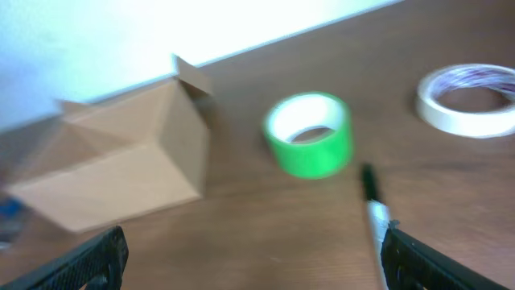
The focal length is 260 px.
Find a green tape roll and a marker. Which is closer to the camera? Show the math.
Green tape roll: pixel (311, 159), depth ≈ 26.9 cm
Marker: pixel (376, 209), depth ≈ 23.6 cm
Depths: 23.6 < 26.9
Closer: marker
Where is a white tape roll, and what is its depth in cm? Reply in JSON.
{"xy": [485, 124], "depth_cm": 24.6}
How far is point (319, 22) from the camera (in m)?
0.555
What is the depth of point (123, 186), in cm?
29.6
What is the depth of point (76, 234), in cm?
35.6
